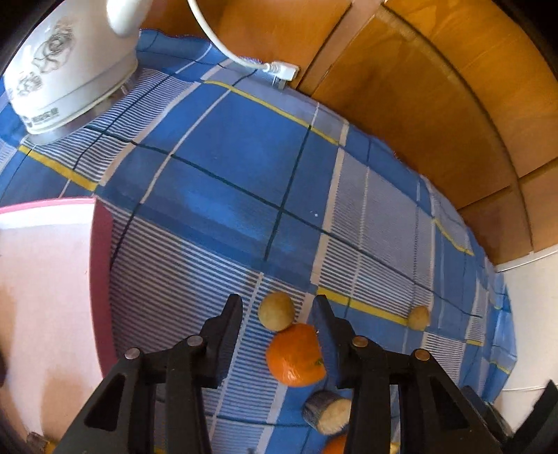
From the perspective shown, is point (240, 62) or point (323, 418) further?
point (240, 62)

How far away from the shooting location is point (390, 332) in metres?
0.177

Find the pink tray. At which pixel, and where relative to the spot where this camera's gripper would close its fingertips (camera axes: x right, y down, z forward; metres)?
[101, 279], offset (-0.098, -0.015, -0.042)

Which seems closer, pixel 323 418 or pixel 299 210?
pixel 323 418

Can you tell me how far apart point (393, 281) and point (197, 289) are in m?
0.180

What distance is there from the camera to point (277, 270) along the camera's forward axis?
0.149 m

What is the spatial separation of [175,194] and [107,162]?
68mm

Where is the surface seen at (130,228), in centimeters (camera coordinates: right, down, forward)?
(-9.5, -1.0, 11.5)

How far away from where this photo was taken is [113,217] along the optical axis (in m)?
0.111

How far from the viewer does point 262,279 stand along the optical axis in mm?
143

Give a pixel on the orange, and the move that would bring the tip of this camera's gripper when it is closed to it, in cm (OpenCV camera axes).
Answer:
(295, 356), offset (1.0, 2.8, -2.3)

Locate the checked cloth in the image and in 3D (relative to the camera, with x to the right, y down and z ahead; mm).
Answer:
(243, 147), at (-28, -80, 163)

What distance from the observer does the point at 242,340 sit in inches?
5.01

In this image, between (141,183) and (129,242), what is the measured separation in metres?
0.043

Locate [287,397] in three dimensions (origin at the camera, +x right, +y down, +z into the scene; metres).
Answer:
(0.007, 0.111, 0.126)

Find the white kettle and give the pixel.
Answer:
[66, 66]

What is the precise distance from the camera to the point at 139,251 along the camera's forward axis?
0.376 ft

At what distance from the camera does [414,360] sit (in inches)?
2.42

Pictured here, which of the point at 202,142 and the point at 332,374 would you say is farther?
the point at 202,142

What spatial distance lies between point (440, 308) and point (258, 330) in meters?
0.251

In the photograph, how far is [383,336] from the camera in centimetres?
17.2
